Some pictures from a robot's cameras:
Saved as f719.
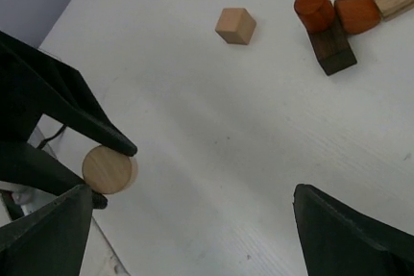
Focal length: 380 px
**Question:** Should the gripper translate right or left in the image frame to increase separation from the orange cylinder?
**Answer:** left

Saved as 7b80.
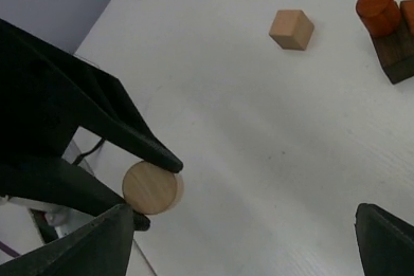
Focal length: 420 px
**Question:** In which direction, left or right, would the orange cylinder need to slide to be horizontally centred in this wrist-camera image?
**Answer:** left

